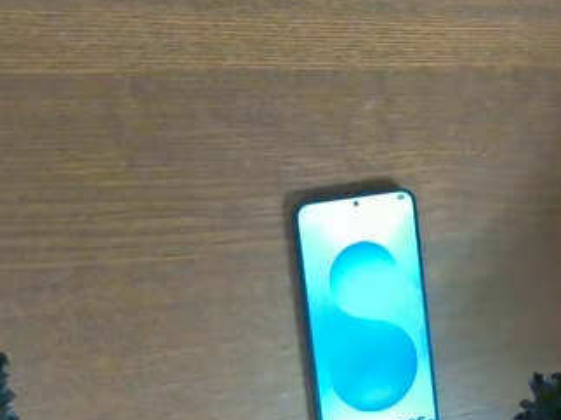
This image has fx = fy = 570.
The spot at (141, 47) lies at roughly 30.9 cm from the camera.
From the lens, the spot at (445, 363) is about 35.9 cm away.
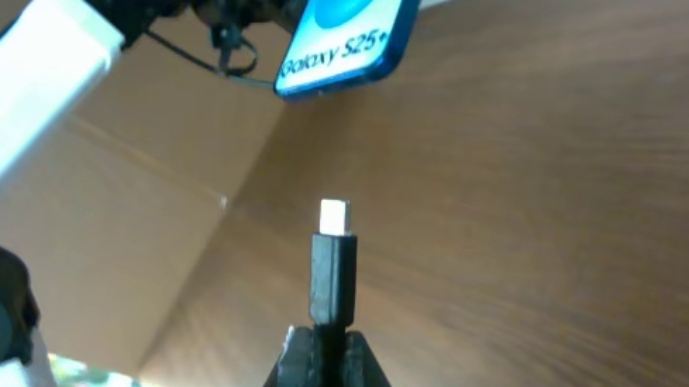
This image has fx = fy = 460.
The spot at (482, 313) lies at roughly 38.4 cm from the camera.
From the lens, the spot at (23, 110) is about 28.3 cm away.
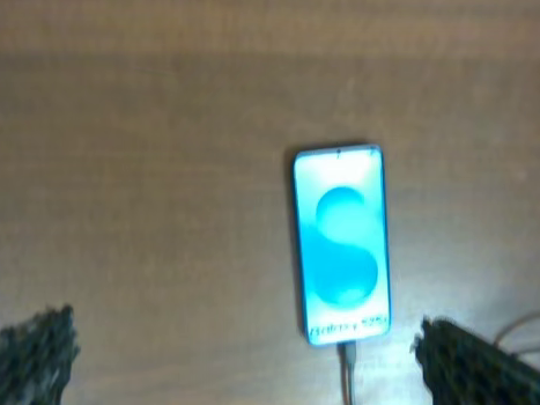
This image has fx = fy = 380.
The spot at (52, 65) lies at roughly 25.4 cm from the camera.
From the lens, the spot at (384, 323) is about 31.7 cm away.
